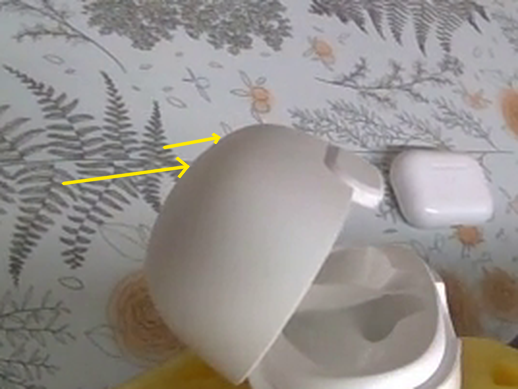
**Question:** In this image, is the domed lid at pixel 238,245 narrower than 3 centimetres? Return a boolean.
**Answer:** True

